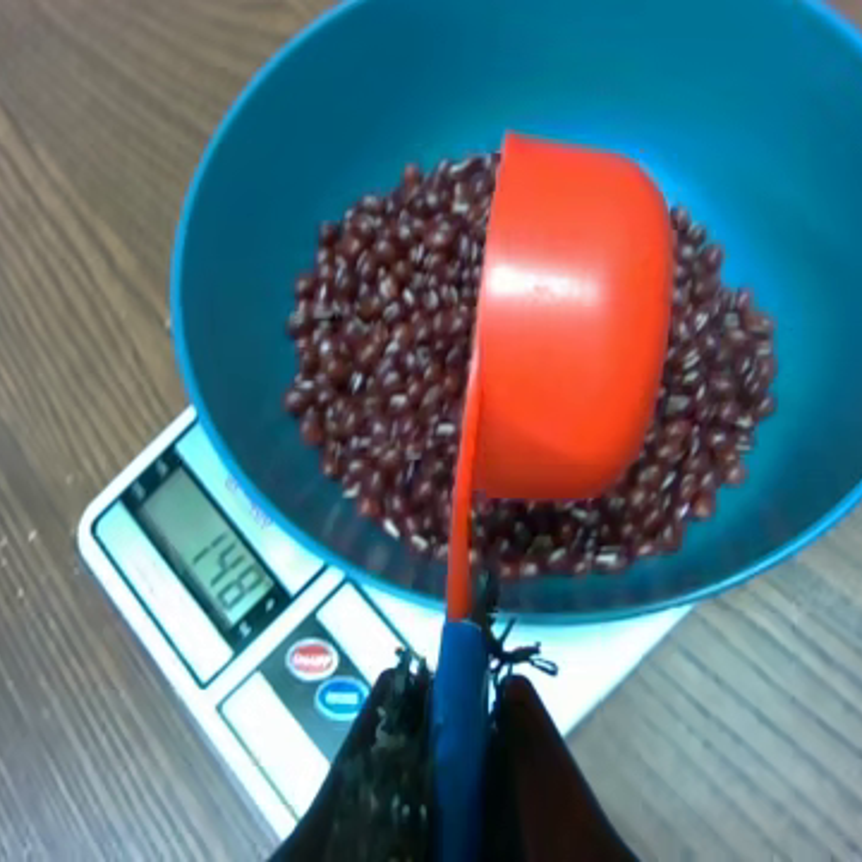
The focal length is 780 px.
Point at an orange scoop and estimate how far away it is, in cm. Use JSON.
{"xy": [573, 307], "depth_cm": 12.6}
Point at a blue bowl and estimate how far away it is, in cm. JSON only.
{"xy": [743, 94], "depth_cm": 20.2}
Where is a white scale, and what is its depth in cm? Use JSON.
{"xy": [271, 638], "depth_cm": 22.9}
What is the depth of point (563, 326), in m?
0.126
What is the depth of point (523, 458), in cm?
13.4
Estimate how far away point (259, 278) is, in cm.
20.1
